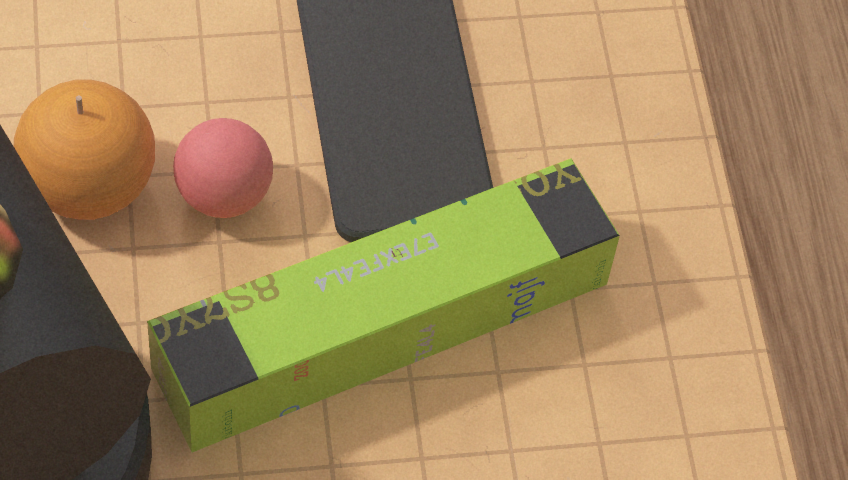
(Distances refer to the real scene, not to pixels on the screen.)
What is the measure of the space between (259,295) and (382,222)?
84mm

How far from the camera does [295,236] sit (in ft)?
3.155

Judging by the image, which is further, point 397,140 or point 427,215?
point 397,140

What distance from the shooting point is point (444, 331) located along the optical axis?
0.921 m

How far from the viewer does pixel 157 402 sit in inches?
36.01

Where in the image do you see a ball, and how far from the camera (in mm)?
[223,167], 931 mm

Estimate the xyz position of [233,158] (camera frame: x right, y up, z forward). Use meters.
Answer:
(-0.080, 0.034, 0.932)

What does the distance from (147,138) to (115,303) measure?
0.233 feet

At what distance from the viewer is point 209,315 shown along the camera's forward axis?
89.0 cm

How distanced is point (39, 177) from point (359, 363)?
15.5 centimetres

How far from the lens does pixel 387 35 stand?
1.012 metres

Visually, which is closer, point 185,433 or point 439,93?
point 185,433

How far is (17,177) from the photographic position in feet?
2.623

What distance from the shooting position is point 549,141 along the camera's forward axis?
997 mm

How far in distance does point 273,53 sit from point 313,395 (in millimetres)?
182

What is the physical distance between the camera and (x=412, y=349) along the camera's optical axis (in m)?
0.920

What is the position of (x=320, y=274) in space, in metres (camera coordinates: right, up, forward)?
(-0.042, -0.014, 0.904)

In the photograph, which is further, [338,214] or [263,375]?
[338,214]
